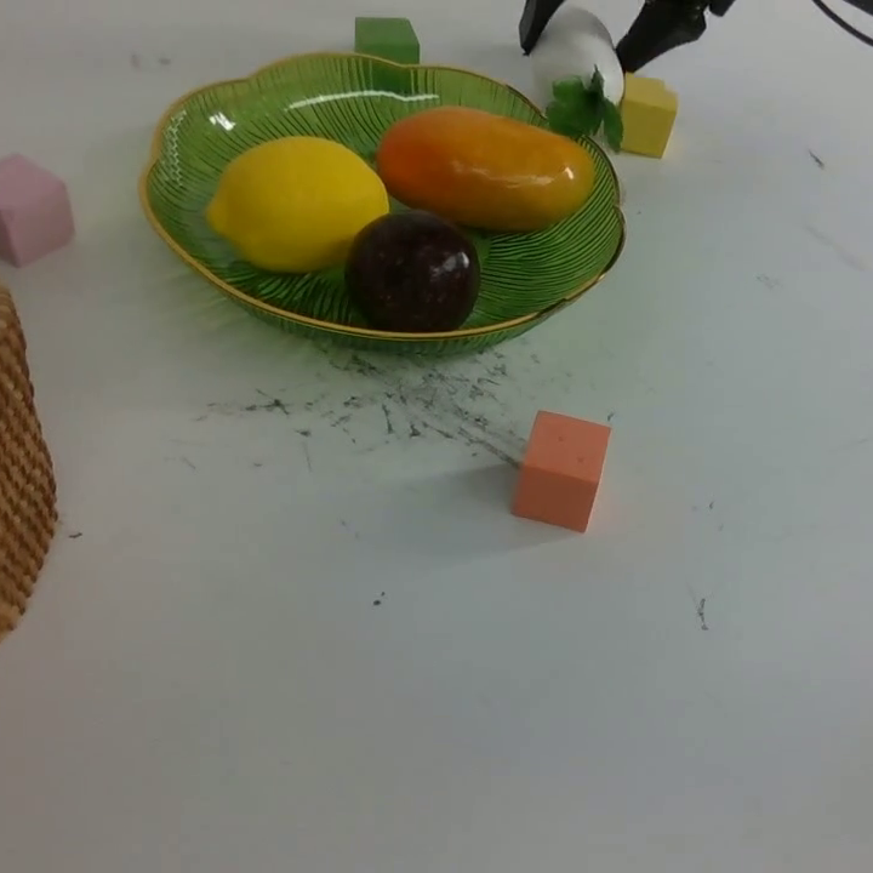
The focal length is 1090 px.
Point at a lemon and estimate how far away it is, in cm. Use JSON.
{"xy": [300, 192], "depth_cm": 51.4}
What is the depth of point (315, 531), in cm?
45.5
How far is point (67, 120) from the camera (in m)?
0.611
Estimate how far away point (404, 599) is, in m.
0.443
